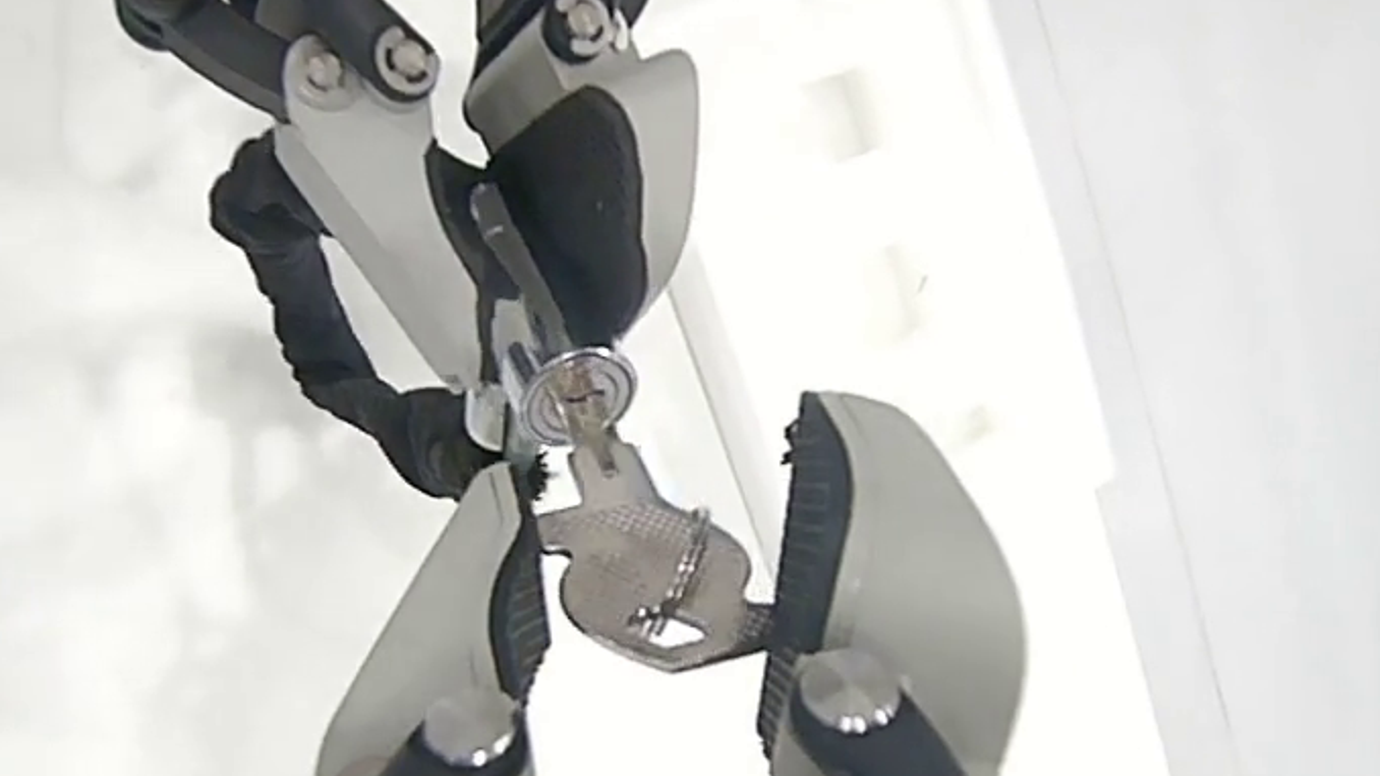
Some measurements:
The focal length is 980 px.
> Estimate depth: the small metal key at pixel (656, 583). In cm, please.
12.0 centimeters
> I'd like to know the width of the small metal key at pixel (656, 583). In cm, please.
2.7 centimeters
